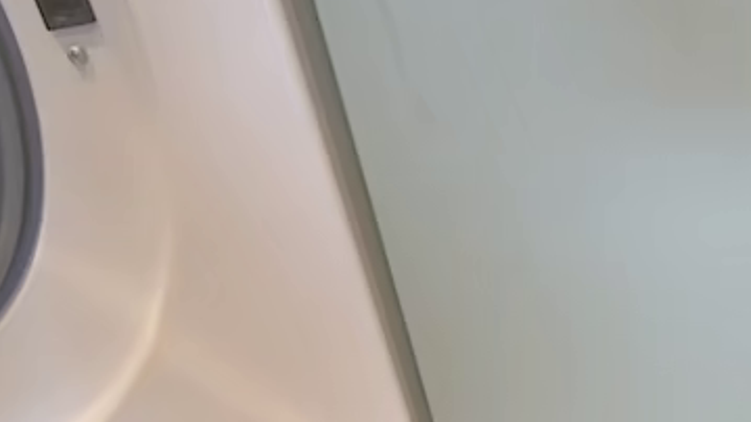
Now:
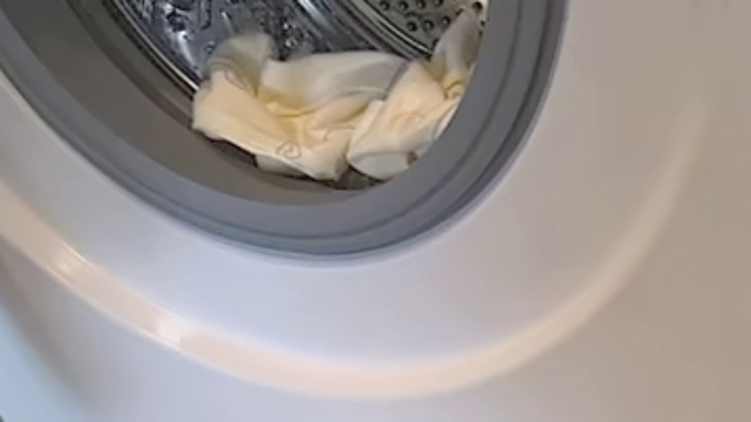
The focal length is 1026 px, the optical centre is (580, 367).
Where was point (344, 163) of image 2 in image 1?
out of view
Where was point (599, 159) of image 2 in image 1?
[104, 251]
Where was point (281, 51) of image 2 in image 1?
out of view
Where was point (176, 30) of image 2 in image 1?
out of view
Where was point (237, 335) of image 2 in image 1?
out of view
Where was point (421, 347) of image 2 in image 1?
out of view
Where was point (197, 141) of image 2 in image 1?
out of view
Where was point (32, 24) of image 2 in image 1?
out of view
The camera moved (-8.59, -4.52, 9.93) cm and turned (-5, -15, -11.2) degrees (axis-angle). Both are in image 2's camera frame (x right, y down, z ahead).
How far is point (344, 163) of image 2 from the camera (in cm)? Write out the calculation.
In image 1: out of view, so can't triangulate
Depth ≈ 55.3 cm
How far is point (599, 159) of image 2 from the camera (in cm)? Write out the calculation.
In image 1: (104, 251)
Lens distortion: small
With the camera's turn undone = (104, 251) rotated by (5, 15, 11.2) degrees = (432, 112)
Parallax in x = 432 − 599 = -167 px
Pixels from centre = 432 − 580 = -148 px
Depth = (focal length × move right − pixels from centre × move ahead) / parallax = (1026 × (-8.59) − (-148) × 9.93) / (-167) = (-8813.34 − (-1469.64)) / (-167) = -7343.7 / (-167) = 44.0 cm
